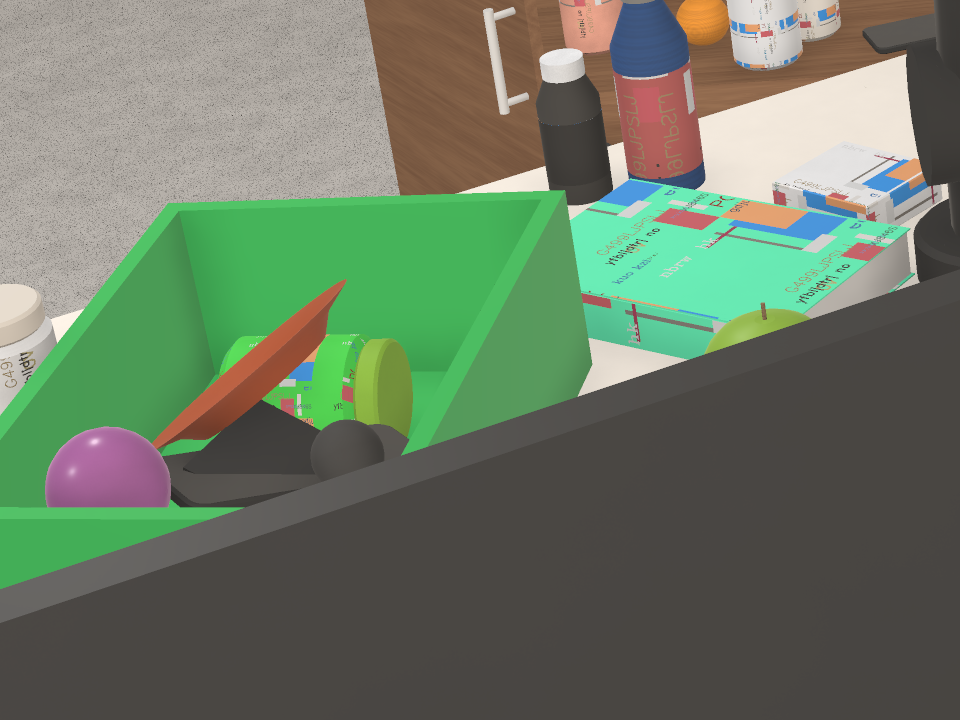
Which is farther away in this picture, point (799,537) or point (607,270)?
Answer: The farther one is point (607,270).
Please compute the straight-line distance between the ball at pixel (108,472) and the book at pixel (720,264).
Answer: Looks like 1.6 ft.
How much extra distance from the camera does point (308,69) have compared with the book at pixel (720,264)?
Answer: Roughly 8.4 ft.
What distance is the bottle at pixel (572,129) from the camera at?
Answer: 6.7 ft, roughly.
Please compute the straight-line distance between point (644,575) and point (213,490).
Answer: roughly 2.1 ft
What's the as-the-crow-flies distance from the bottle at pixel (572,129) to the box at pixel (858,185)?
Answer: roughly 0.7 ft
